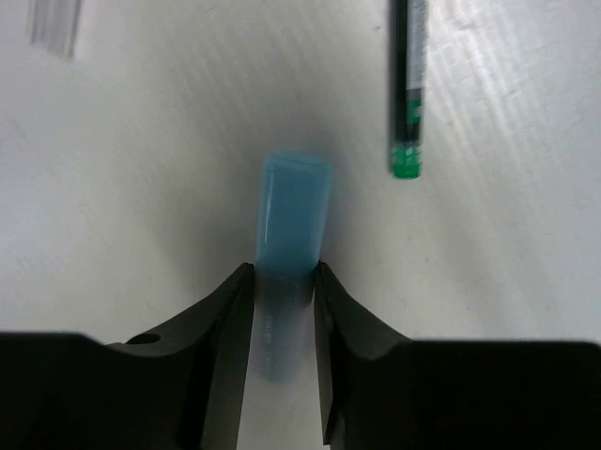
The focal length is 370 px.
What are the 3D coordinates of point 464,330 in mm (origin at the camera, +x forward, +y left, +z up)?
(151, -68, -41)

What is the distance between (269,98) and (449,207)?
0.244ft

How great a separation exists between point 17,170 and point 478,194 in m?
0.18

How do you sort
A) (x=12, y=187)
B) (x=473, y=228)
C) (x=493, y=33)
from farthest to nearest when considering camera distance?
(x=12, y=187)
(x=473, y=228)
(x=493, y=33)

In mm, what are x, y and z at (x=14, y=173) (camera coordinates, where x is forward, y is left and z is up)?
(154, 121, 24)

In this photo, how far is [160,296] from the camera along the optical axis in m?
0.17

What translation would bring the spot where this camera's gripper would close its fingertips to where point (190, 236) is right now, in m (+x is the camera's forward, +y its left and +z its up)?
(0.003, 0.040, 0.014)

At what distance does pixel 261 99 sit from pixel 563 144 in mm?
101

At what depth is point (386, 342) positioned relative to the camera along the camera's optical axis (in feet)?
0.24

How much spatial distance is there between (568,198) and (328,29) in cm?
9.9

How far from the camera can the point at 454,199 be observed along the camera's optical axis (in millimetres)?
131

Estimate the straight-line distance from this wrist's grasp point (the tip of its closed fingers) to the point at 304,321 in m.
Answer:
0.02

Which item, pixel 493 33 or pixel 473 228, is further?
pixel 473 228

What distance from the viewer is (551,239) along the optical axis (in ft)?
0.43

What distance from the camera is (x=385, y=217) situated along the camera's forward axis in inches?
5.40

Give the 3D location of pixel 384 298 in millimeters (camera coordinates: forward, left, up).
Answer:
(150, -34, -28)

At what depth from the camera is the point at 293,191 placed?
12.3cm

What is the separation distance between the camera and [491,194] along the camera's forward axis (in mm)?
128

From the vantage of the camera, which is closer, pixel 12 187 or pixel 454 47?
pixel 454 47

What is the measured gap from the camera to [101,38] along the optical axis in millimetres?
127

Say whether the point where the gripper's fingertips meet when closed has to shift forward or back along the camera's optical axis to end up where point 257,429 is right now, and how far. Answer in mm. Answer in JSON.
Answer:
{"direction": "forward", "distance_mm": 43}

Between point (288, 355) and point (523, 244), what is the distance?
102mm

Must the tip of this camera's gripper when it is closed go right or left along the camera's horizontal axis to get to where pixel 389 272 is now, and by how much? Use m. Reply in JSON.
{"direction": "right", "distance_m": 0.041}

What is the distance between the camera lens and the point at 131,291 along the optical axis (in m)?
0.17

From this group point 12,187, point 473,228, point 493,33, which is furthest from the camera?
point 12,187

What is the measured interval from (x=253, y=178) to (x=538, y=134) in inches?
3.87
